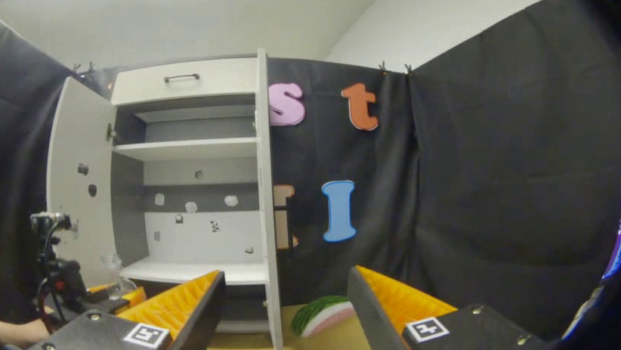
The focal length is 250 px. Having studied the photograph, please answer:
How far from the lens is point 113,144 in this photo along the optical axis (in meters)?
0.555

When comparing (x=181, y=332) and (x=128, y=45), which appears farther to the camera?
(x=128, y=45)

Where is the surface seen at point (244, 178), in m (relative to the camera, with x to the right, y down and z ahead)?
(-0.255, 0.017, 0.914)

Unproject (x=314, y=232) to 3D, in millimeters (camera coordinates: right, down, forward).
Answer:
(22, 288, 1046)

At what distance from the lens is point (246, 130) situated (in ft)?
3.057

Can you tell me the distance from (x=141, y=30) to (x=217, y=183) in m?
2.163

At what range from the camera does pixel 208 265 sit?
778 mm

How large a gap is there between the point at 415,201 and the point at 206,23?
96.21 inches

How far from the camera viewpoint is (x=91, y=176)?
17.35 inches

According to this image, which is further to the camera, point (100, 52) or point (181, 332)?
point (100, 52)

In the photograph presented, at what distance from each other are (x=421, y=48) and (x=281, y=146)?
1198 millimetres

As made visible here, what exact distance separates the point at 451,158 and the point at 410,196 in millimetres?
304

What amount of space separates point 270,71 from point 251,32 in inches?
61.63

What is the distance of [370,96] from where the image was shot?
1.188m

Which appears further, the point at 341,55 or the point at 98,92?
the point at 341,55

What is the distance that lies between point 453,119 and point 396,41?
0.965 meters

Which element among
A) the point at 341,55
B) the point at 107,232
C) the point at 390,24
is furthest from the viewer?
the point at 341,55

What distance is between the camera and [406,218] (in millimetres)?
1136

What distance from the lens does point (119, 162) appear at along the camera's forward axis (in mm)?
609

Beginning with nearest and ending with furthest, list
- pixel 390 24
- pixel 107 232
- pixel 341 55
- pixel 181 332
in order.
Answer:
pixel 181 332, pixel 107 232, pixel 390 24, pixel 341 55

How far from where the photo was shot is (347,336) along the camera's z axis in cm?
74.0

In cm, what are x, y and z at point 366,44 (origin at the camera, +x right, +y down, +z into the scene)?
(54.0, -132.1, 186.7)

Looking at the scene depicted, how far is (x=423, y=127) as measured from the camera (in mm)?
1163
